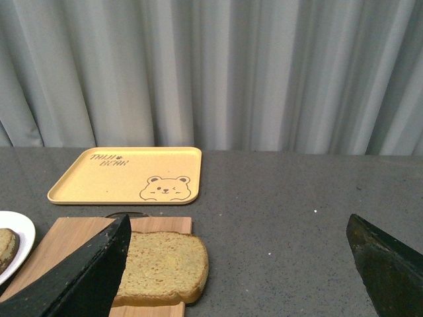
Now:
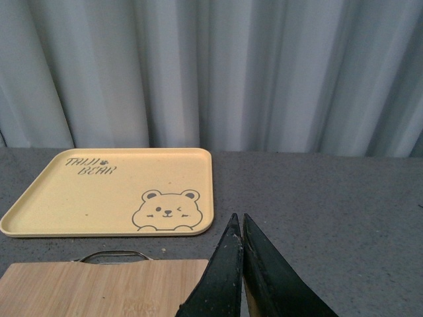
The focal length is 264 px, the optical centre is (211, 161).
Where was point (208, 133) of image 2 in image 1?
[201, 135]
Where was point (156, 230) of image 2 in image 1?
[156, 201]
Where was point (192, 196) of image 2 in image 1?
[184, 180]
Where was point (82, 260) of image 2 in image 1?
[105, 217]
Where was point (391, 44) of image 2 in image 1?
[335, 67]
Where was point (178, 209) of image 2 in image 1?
[173, 188]
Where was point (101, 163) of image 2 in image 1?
[117, 158]
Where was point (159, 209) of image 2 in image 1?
[159, 188]
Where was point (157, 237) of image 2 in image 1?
[157, 205]
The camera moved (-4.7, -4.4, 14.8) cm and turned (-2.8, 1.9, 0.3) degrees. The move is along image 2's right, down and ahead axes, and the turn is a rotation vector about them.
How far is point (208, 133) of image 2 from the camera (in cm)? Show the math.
In image 1: (201, 135)
Lens distortion: small
With the camera's turn undone = (201, 135) rotated by (2.8, -1.9, -0.3) degrees = (192, 122)
Disparity in x = 192 - 208 = -16 px
Pixels from centre = 192 - 211 = -19 px
Depth = (focal length × move right - pixels from centre × move ahead) / disparity = (264 × (-4.7) - (-19) × 14.8) / (-16) = (-1240.8 - (-281.2)) / (-16) = -959.6 / (-16) = 60.0 cm
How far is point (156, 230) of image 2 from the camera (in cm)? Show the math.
In image 1: (156, 201)
Lens distortion: small
With the camera's turn undone = (156, 201) rotated by (2.8, -1.9, -0.3) degrees = (147, 188)
Disparity in y = 188 - 230 = -42 px
Pixels from centre = 188 - 161 = 27 px
Depth = (focal length × move down - pixels from centre × move ahead) / disparity = (264 × (-4.4) - 27 × 14.8) / (-42) = (-1161.6 - 399.6) / (-42) = -1561.2 / (-42) = 37.2 cm
